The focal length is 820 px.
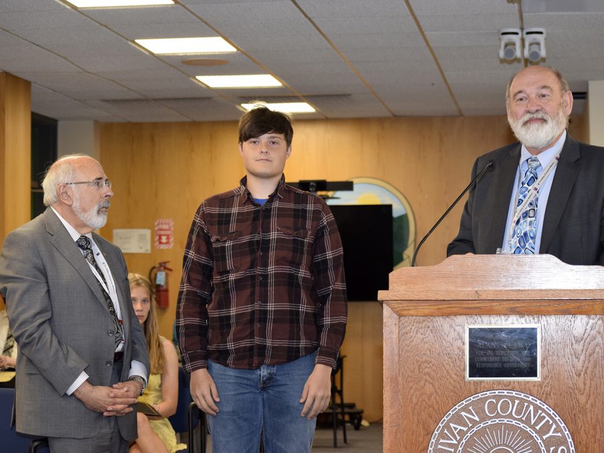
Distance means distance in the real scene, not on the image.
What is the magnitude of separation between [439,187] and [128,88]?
3195 millimetres

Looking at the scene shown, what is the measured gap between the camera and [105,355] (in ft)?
9.02

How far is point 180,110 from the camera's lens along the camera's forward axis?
26.4ft

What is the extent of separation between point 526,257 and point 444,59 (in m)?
4.38

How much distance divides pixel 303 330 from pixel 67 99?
554 centimetres

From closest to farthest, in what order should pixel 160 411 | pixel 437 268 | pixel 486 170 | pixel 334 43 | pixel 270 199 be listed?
pixel 437 268 → pixel 486 170 → pixel 270 199 → pixel 160 411 → pixel 334 43

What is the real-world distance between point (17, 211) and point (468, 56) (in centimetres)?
368

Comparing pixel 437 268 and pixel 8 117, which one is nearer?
pixel 437 268

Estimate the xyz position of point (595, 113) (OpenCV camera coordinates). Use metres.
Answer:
(2.41, -0.93, 6.72)

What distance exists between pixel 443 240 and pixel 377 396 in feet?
5.56

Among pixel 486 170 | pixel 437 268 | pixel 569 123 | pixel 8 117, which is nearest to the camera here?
pixel 437 268

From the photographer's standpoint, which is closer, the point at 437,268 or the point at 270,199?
the point at 437,268

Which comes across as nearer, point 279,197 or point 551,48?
point 279,197

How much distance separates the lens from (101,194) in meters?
2.94

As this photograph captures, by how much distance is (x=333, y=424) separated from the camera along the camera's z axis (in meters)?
7.39

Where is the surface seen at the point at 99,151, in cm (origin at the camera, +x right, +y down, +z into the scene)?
(-216, -80, 876)

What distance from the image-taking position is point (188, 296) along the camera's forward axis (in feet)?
8.33

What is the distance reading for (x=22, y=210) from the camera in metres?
6.63

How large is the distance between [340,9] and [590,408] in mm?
3453

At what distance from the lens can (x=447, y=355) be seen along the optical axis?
5.68 feet

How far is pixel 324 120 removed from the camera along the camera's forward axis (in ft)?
27.8

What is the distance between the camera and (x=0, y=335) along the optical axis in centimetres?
588

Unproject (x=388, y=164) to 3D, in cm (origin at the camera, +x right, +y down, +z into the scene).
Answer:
(87, -63, 830)
